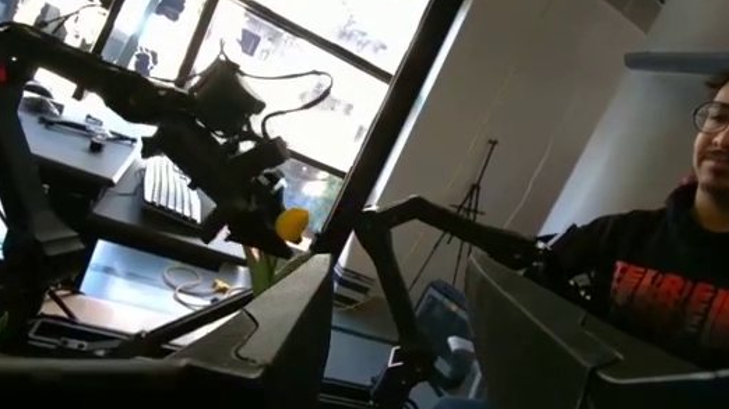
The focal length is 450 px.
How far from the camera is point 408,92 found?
0.637m

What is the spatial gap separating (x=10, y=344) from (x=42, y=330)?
45mm

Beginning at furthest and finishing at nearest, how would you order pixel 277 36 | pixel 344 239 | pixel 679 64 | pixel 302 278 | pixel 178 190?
pixel 277 36 > pixel 679 64 > pixel 178 190 > pixel 344 239 > pixel 302 278

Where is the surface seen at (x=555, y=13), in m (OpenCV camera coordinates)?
(1.430, -1.438, 3.379)

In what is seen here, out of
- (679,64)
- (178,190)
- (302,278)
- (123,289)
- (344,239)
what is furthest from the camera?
(679,64)

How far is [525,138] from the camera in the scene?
140.14 inches

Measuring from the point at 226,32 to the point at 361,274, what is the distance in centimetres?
201.5

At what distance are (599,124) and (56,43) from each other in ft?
11.286

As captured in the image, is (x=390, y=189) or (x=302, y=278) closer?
(x=302, y=278)

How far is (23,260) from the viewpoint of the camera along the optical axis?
21.63 inches

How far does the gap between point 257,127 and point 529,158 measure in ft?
11.174

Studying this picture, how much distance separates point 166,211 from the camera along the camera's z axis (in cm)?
105.5

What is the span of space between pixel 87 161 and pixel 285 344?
109.6 cm

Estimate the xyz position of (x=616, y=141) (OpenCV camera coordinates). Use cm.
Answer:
(169.9, -42.4, 305.3)

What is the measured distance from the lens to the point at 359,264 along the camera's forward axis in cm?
334.6

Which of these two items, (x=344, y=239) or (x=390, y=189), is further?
(x=390, y=189)

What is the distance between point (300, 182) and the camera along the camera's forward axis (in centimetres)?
378.5

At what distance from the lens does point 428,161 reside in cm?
356.3

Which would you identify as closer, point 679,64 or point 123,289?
point 123,289

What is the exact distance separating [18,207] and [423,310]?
2906 mm

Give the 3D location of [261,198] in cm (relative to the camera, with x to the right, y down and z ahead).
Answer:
(-11.9, -0.7, 52.0)

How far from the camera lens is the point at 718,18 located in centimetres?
279.9

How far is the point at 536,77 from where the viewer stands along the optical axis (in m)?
3.463
